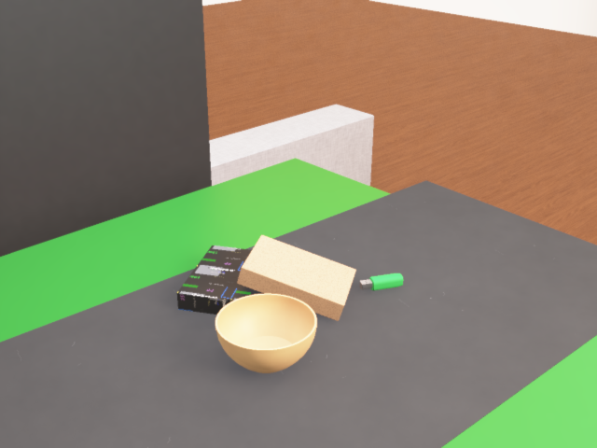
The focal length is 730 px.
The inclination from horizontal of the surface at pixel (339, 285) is 16°.
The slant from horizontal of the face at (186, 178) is 90°.
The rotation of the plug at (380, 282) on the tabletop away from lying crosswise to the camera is 17°.
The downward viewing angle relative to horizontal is 26°.
